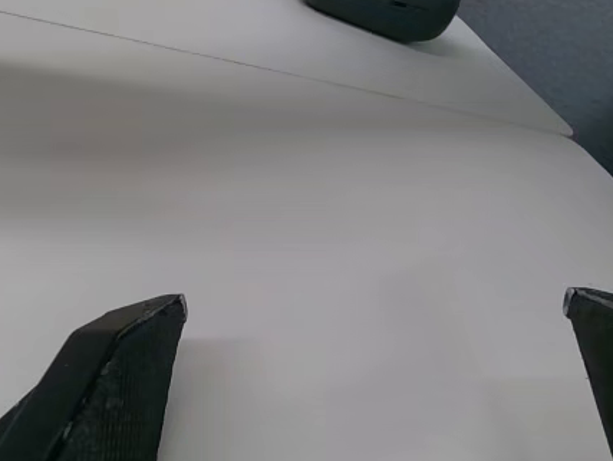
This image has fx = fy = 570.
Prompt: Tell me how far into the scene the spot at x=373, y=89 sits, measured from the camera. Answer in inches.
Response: 10.8

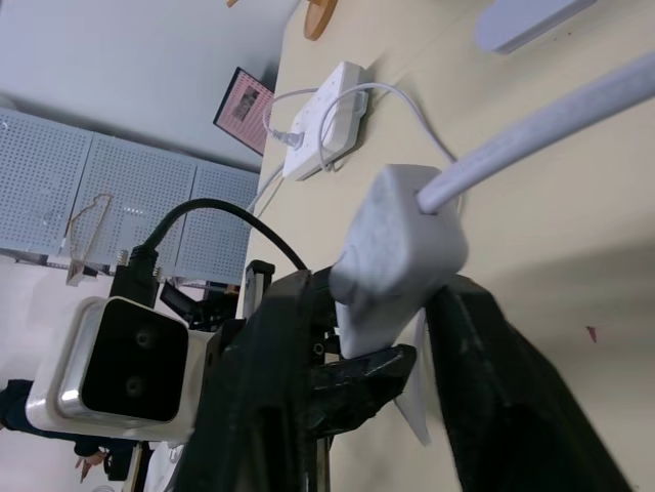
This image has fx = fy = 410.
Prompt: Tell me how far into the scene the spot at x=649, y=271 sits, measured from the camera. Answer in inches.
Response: 6.0

